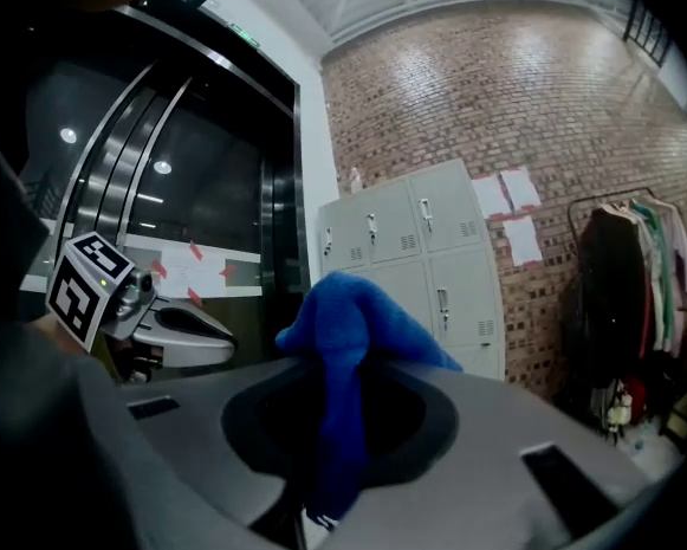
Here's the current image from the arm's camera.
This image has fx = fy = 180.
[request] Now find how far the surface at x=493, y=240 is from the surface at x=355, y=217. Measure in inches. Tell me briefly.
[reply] The straight-line distance between the surface at x=355, y=217 and the surface at x=493, y=240 is 36.6 inches.
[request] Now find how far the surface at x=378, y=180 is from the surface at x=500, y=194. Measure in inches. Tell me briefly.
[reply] The straight-line distance between the surface at x=500, y=194 and the surface at x=378, y=180 is 37.1 inches.
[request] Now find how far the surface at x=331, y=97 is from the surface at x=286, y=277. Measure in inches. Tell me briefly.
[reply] The straight-line distance between the surface at x=286, y=277 and the surface at x=331, y=97 is 94.8 inches.
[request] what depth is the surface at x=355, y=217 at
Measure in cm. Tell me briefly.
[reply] In this image, the depth of the surface at x=355, y=217 is roughly 100.8 centimetres.
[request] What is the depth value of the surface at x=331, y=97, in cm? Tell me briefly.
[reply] The depth of the surface at x=331, y=97 is 169.6 centimetres.
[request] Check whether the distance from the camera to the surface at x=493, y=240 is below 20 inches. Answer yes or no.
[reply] No
